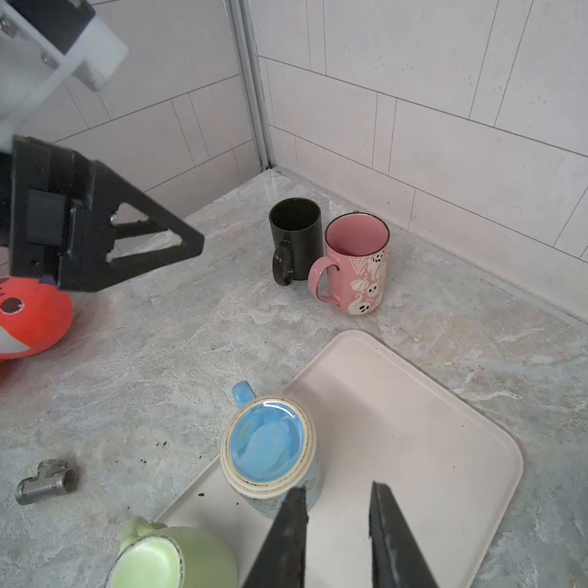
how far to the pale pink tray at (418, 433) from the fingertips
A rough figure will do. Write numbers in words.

thirteen inches

